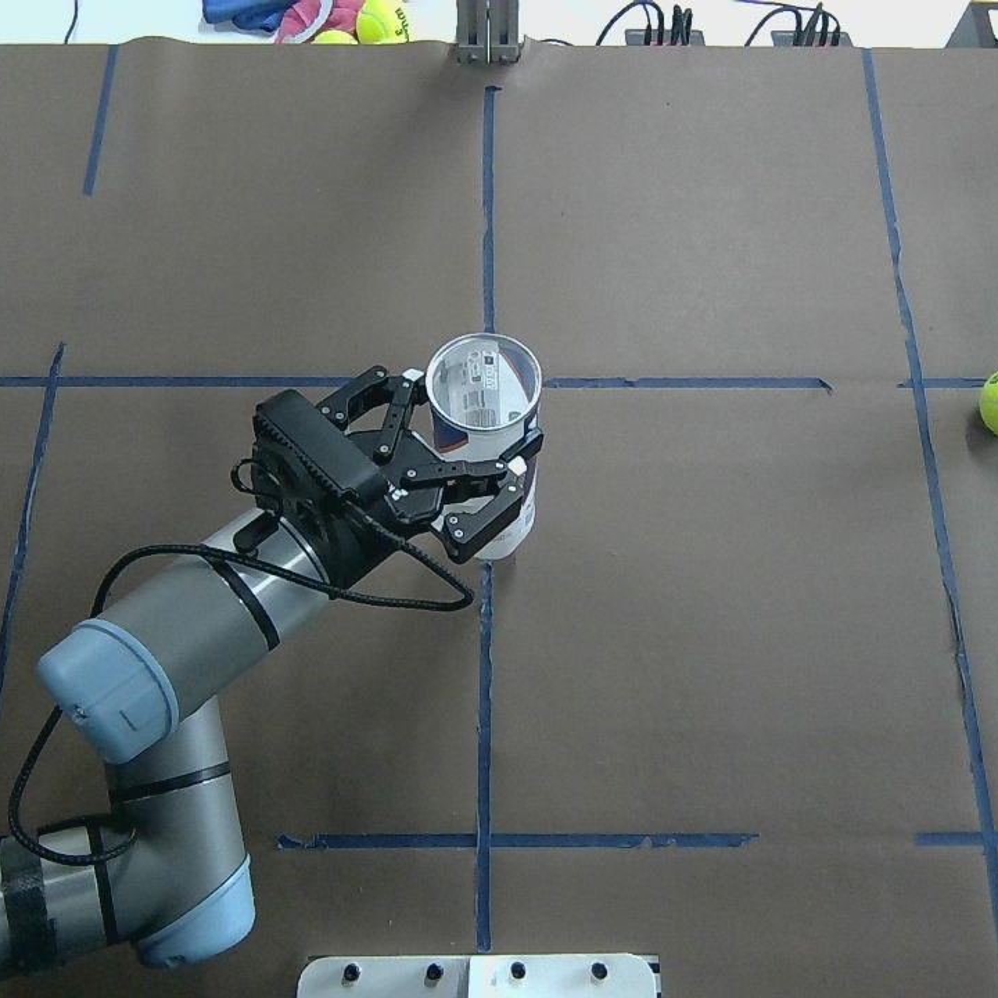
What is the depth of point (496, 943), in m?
0.73
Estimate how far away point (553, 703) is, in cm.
79.6
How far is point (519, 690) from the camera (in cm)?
79.5
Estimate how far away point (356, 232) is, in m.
0.95
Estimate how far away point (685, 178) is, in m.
0.98
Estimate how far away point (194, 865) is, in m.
0.59
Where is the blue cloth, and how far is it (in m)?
(251, 17), 1.177 m
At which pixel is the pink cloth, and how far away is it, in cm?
(344, 14), 115.4 cm
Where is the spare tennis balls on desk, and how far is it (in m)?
(379, 21), 1.110 m
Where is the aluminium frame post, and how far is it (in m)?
(485, 29), 0.991 m
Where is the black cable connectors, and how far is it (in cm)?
(817, 28), 111.9 cm
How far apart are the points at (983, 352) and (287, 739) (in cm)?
71.6
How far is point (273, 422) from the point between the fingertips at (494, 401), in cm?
18.5
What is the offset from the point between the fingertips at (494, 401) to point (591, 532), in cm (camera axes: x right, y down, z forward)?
8.2, 9.7, 18.1
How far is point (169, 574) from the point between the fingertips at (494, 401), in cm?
24.5
